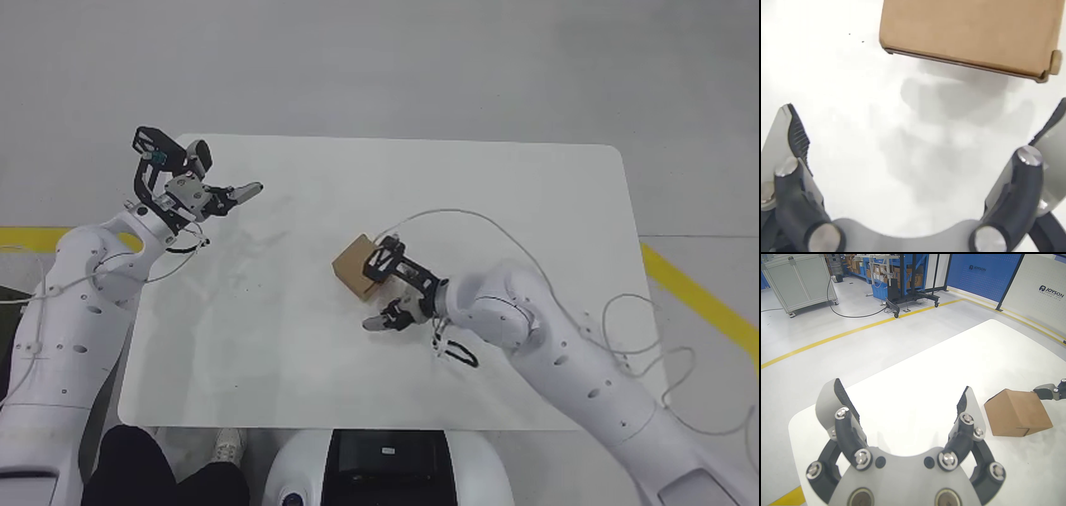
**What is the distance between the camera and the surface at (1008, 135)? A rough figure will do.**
Around 18 centimeters

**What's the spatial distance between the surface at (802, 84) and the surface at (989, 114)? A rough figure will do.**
Around 19 centimeters

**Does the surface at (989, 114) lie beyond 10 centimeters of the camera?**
Yes

